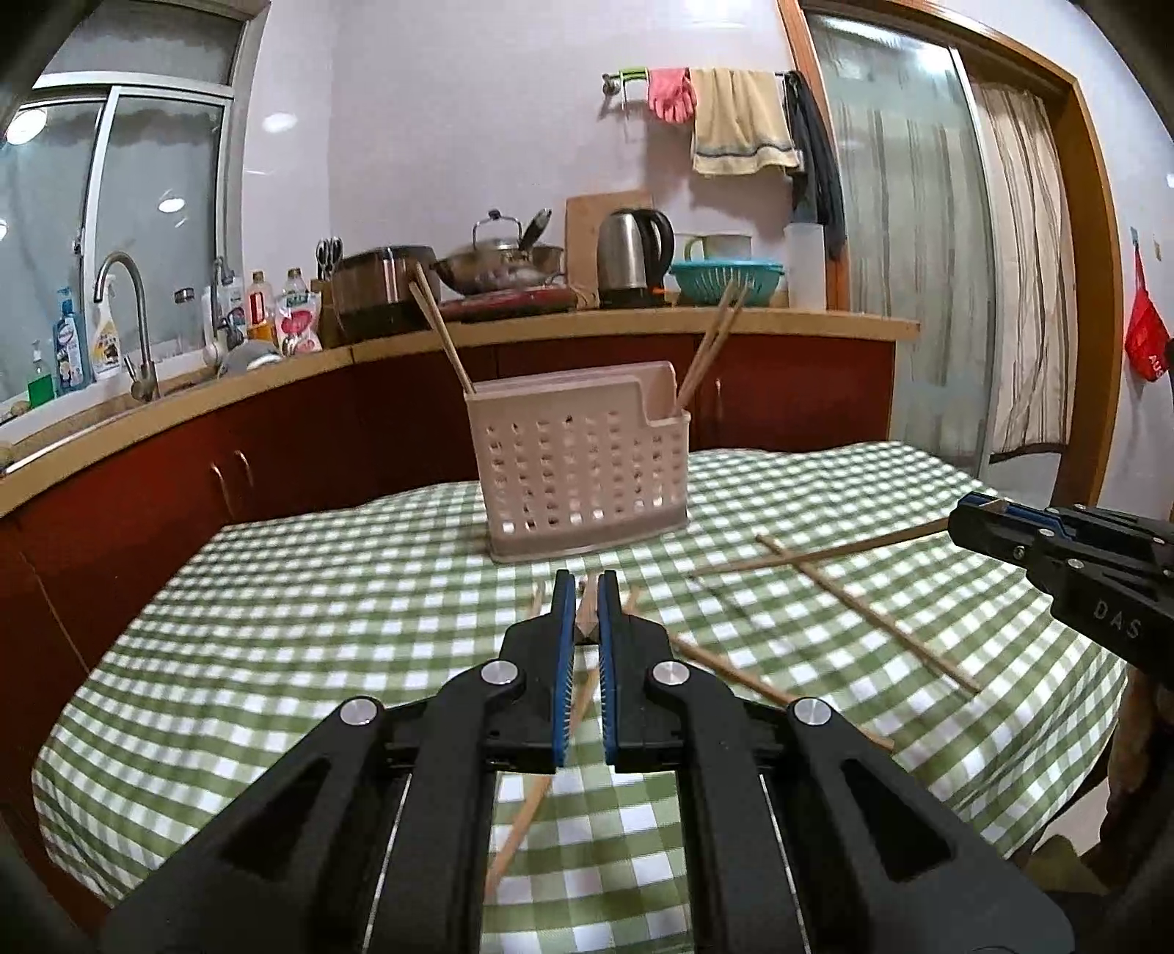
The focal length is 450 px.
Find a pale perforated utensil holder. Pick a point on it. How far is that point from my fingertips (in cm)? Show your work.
Where the fingertips would meet: at (586, 592), depth ≈ 13.1 cm
Pale perforated utensil holder: at (580, 455), depth ≈ 36.0 cm
Forward = object depth − fingertip depth = 36.0 − 13.1 = 22.9 cm
Right of the fingertips ≈ -0.5 cm
Down from the fingertips ≈ -5.0 cm
Straight-line distance = √(forward² + right² + down²) = √(22.9² + (-0.5)² + (-5.0)²) = 23.4 cm
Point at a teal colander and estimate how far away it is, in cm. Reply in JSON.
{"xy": [703, 279], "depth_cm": 95.6}
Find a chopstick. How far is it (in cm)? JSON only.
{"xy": [808, 571], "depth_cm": 32.4}
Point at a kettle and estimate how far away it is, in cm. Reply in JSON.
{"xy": [633, 253], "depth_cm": 88.4}
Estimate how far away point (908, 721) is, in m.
0.177
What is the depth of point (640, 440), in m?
0.371
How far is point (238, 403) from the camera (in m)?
0.595
